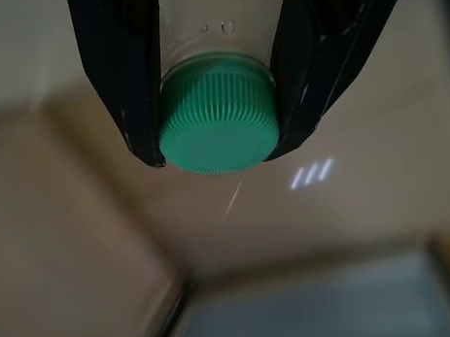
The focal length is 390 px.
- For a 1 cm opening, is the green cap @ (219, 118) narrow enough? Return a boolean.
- false
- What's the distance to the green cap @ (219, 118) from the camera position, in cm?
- 8.0 cm
